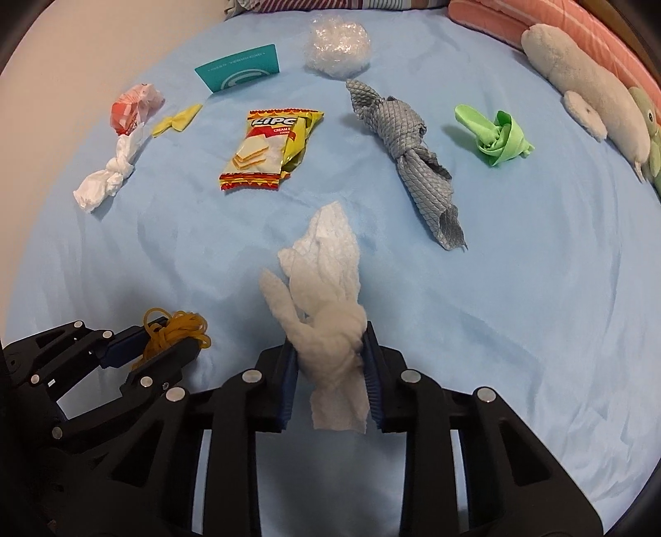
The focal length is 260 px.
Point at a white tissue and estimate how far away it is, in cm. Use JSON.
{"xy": [320, 265], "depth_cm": 12.8}
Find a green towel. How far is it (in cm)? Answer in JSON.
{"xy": [501, 140], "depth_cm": 14.3}
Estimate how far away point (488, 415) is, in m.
0.06
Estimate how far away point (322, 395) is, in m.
0.11
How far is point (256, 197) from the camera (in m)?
0.17
